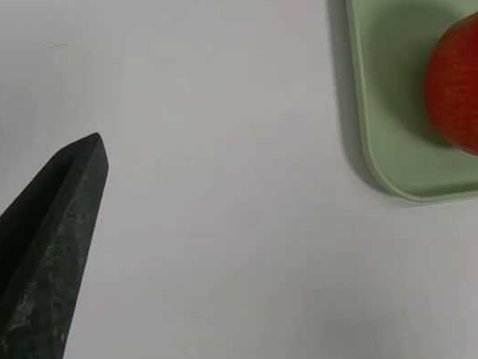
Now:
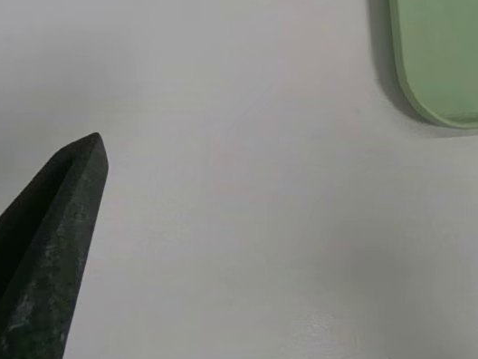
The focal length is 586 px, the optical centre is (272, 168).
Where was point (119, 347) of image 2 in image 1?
out of view
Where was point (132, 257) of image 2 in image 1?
[115, 328]
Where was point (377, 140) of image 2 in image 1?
[342, 211]
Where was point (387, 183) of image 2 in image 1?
[352, 251]
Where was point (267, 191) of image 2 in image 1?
[240, 262]
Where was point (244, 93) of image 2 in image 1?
[218, 173]
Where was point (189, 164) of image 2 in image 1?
[167, 240]
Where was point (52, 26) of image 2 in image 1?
[41, 120]
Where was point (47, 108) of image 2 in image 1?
hidden
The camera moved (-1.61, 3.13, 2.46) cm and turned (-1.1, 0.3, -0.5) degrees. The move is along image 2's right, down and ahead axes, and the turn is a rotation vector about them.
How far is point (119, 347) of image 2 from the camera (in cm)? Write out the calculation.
Same point in image 1: out of view, so can't triangulate
Estimated depth: about 25.2 cm
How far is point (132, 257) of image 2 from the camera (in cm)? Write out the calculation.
Same point in image 1: (115, 328)
Lens distortion: small
With the camera's turn undone = (115, 328) rotated by (1.1, -0.3, 0.5) degrees = (111, 315)
Parallax in y = 315 - 257 = 58 px
Pixels from centre = 315 - 168 = 147 px
Depth = (focal length * move down - pixels from centre * move ahead) / parallax = (586 * 3.13 - 147 * 2.46) / 58 = (1834.18 - 361.62) / 58 = 1472.56 / 58 = 25.4 cm
